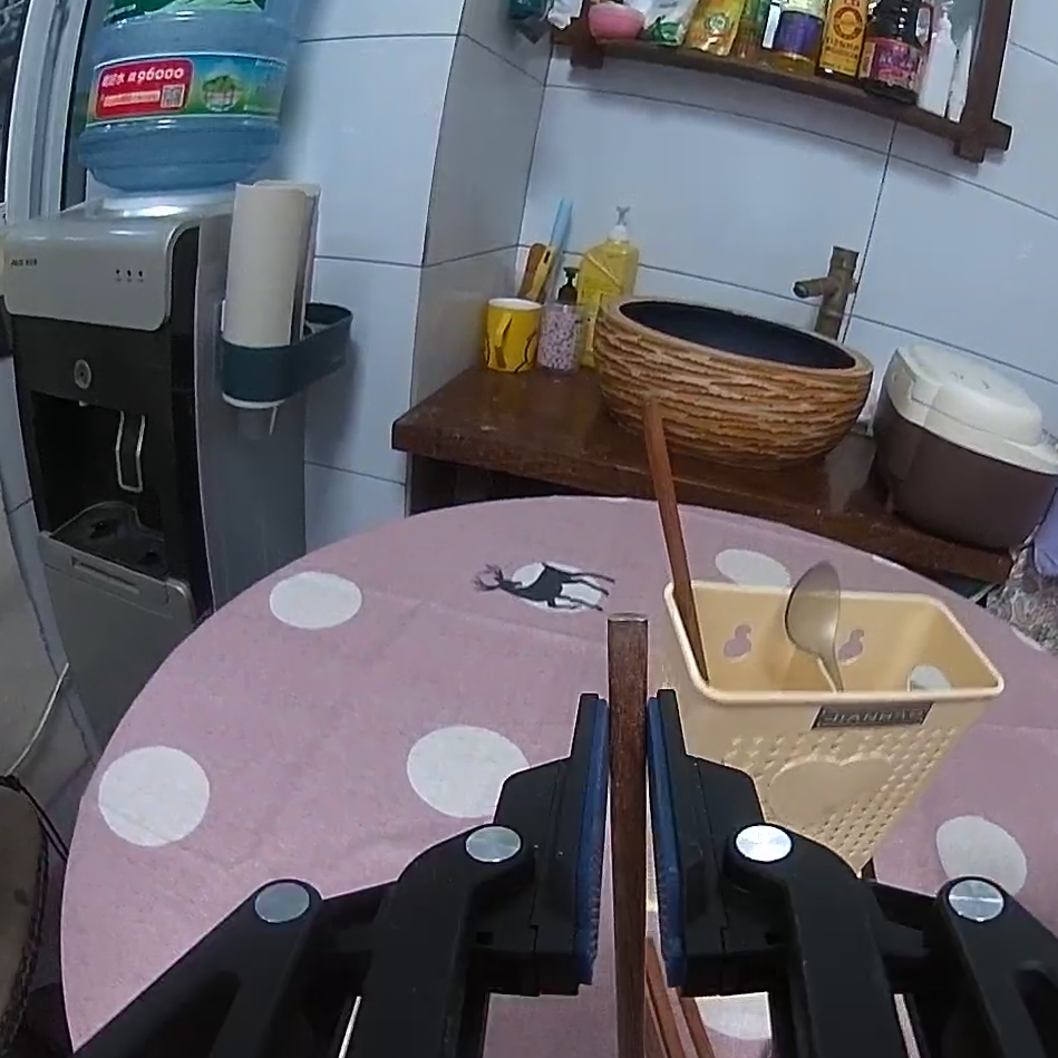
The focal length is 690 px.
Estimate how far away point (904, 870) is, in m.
0.340
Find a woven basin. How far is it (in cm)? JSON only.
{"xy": [731, 380], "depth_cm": 74.6}
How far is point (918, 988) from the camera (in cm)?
5.8
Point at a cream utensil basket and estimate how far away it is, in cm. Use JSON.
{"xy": [834, 739], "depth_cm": 24.8}
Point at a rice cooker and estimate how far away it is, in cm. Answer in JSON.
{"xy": [961, 449], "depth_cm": 68.8}
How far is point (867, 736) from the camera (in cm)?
25.1
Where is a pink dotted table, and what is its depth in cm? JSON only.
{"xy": [360, 682], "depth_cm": 40.2}
